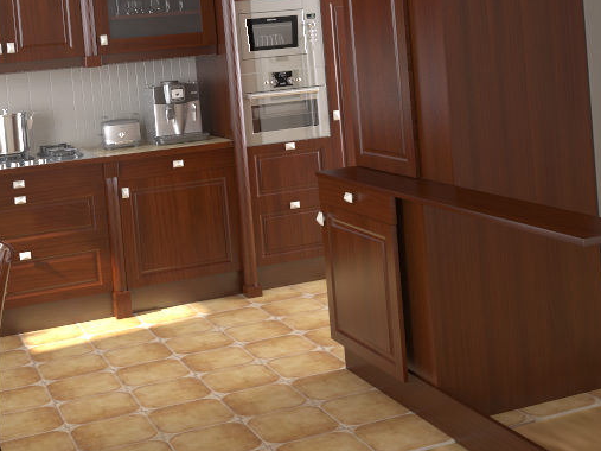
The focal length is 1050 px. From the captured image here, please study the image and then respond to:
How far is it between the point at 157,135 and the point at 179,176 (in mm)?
299

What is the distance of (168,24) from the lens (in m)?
5.34

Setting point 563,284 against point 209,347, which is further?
point 209,347

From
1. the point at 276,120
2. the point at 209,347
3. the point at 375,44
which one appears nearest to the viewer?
the point at 375,44

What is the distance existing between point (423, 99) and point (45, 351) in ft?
7.35

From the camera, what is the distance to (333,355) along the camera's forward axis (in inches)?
176

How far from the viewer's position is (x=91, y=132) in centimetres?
573

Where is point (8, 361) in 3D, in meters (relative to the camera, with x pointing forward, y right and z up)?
(4.77, -1.29, -0.59)

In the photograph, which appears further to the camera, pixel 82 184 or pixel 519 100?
pixel 82 184

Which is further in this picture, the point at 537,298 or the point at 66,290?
the point at 66,290

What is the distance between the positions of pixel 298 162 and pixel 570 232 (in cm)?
300

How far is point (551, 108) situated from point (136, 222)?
7.91 ft

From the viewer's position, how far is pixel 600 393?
3.83 m

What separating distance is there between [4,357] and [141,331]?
0.63 metres

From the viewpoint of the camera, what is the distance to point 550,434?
3.54 m

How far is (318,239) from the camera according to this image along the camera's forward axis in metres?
5.70

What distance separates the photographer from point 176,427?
151 inches

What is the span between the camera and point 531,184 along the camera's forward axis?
3651 mm

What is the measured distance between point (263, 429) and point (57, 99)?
260 cm

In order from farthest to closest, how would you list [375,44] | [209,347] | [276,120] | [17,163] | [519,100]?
[276,120], [17,163], [209,347], [375,44], [519,100]

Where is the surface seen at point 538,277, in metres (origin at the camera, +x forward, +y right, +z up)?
(3.71, 0.82, -0.17)

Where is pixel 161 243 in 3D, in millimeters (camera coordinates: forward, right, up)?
(5371, -703, -89)

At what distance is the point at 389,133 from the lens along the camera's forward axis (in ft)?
12.7
